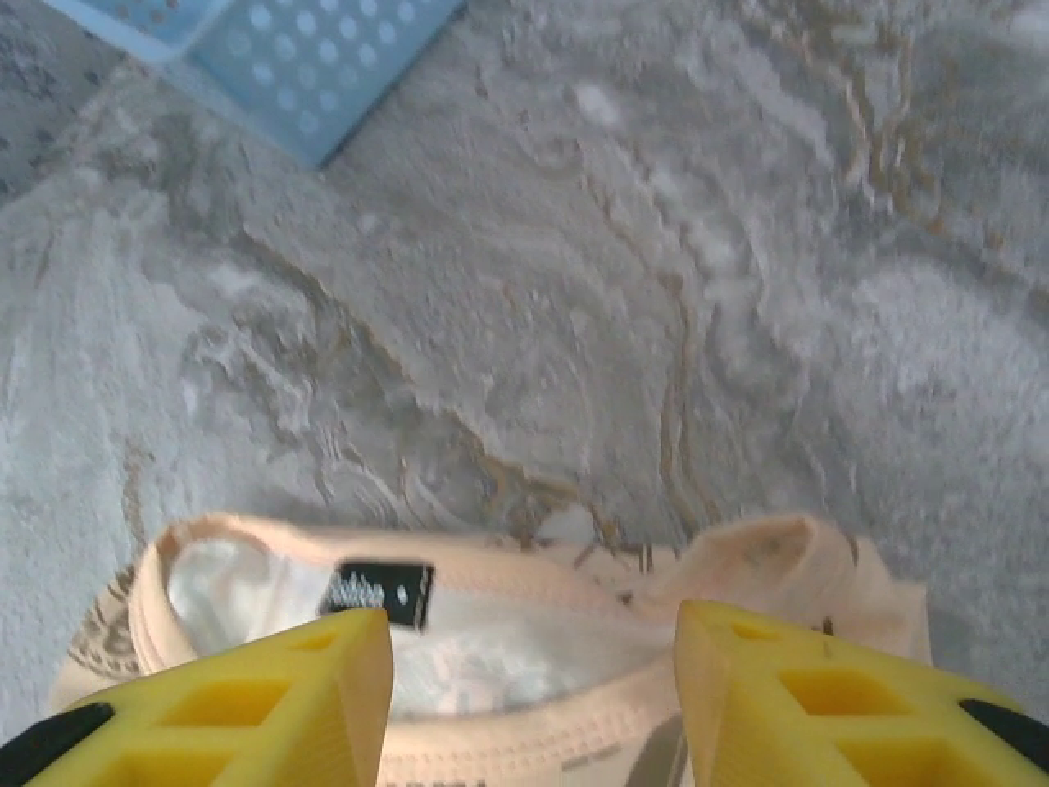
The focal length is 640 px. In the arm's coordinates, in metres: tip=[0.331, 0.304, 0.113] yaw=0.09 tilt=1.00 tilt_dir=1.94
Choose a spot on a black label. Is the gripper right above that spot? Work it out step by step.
Black label: pixel (399, 589)
Spot straight below the gripper: (640, 672)
Error right in the picture ≈ -0.054 m
Error up in the picture ≈ 0.020 m
Picture right, in the arm's axes = (cos(yaw), sin(yaw)) = (cos(0.09), sin(0.09)) = (0.996, 0.090)
Picture up, in the arm's axes = (-sin(yaw), cos(yaw)) = (-0.090, 0.996)
Move = error right × picture right + error up × picture up = -0.054 × (0.996, 0.090) + 0.020 × (-0.090, 0.996) = (-0.056, 0.015) m
New position = tip + move = (0.331, 0.304) + (-0.056, 0.015) = (0.275, 0.319) m
Length of the move = √((-0.056)² + 0.015²) = 0.058 m
Lined up (within 0.02 m)? 0.058 ≥ 0.02, so no
